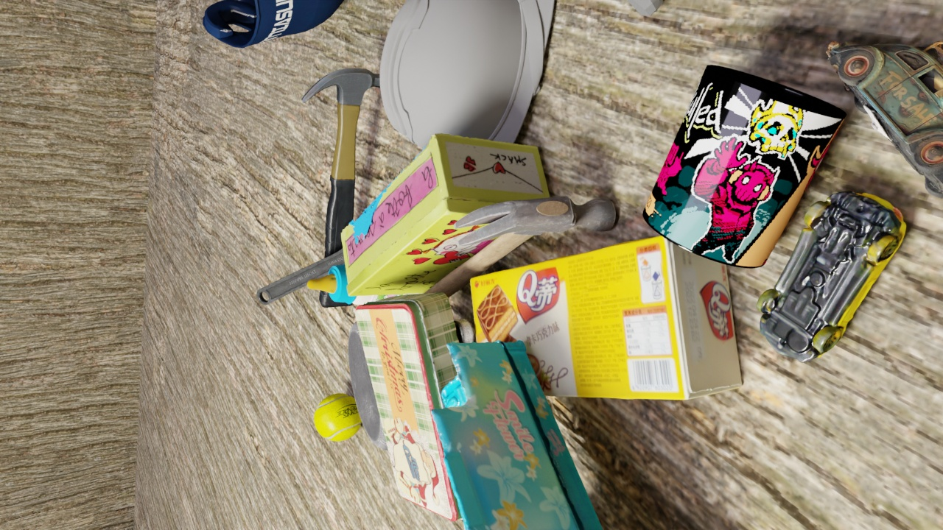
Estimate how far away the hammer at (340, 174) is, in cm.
88.5
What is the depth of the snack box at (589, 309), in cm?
53.9
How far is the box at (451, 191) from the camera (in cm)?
66.5
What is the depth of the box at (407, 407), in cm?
64.2
